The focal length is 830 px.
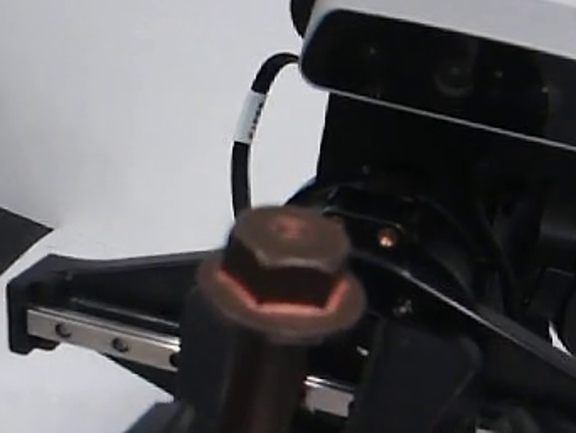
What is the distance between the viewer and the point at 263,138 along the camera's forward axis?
2.194 feet

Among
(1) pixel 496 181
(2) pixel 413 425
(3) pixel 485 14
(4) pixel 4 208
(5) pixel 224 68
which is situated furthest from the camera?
(4) pixel 4 208

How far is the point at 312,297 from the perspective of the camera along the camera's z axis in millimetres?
111

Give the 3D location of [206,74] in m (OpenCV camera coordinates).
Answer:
(-0.062, -0.109, 0.652)

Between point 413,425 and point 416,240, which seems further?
point 416,240

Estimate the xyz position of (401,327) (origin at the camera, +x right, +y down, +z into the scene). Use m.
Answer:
(0.021, 0.021, 0.153)

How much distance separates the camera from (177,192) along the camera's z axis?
700mm

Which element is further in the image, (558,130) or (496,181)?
(496,181)

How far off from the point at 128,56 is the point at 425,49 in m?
0.516

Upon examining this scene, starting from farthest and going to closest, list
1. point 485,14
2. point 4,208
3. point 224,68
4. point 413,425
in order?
point 4,208 → point 224,68 → point 485,14 → point 413,425

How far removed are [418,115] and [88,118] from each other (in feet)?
1.725

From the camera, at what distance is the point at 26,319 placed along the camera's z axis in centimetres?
19.3

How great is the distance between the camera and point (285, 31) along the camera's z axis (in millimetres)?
625

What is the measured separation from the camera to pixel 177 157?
0.686 metres

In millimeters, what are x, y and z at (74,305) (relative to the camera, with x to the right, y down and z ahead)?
(-48, 20, 193)

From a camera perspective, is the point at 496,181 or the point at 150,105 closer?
the point at 496,181

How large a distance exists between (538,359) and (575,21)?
0.230ft

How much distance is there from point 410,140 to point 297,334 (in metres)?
0.108

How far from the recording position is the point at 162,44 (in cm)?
64.9

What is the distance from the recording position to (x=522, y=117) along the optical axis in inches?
6.86

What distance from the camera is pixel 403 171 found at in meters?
0.207

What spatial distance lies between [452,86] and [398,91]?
1.2 centimetres

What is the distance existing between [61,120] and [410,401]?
59.3cm
